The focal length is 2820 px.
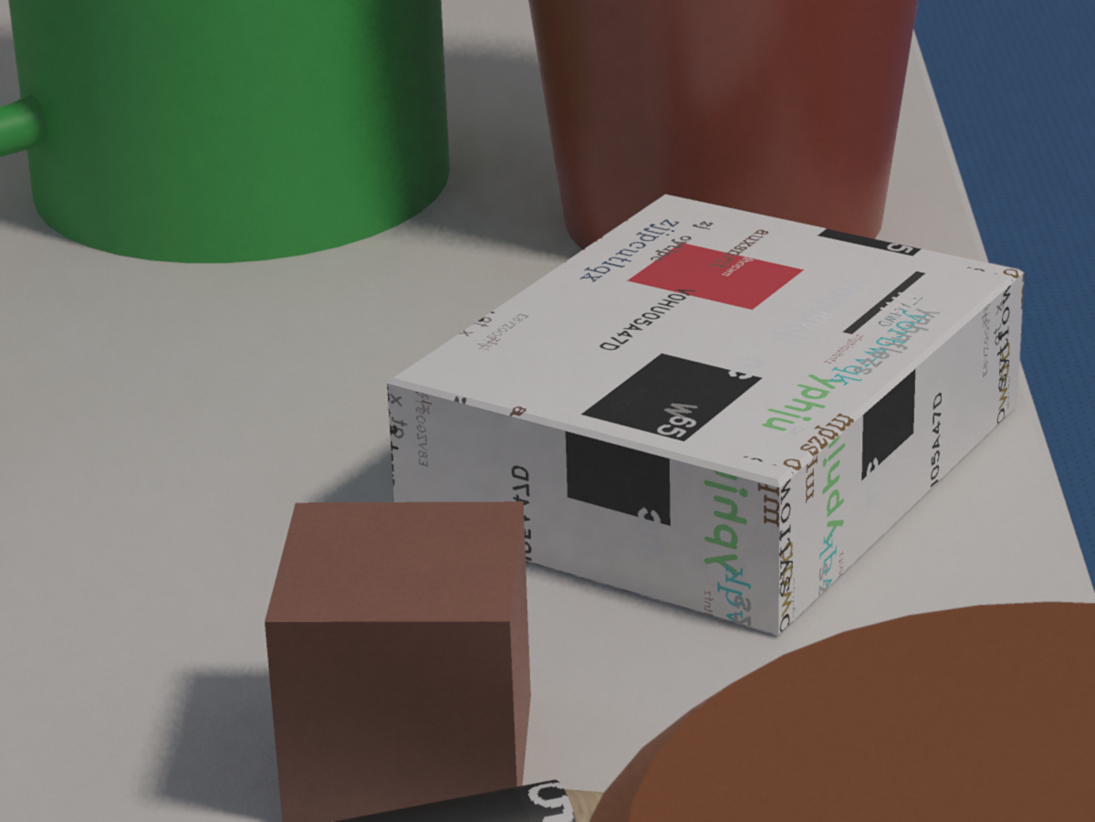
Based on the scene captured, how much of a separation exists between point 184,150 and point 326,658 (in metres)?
0.196

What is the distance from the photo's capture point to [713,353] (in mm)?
453

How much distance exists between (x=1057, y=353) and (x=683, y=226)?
1973 mm

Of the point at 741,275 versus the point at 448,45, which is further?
the point at 448,45

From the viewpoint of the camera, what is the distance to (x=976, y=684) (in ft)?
0.693

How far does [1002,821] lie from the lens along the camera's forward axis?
19.6 cm

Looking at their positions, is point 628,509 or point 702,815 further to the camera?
point 628,509

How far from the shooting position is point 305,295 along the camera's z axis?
1.780ft

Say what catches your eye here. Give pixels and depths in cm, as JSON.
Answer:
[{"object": "block", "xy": [398, 656], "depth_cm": 37.4}]

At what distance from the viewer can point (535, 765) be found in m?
0.398

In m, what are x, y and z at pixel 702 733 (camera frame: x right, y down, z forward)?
(0.011, 0.024, 0.206)

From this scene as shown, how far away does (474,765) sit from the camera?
15.00 inches

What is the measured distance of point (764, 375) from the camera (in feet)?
1.461

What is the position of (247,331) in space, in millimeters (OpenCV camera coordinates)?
(-56, -15, 529)

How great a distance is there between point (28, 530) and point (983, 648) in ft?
0.901

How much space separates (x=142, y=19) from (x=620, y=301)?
0.405ft

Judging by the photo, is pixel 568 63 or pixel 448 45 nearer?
pixel 568 63

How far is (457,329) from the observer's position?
52.7 cm
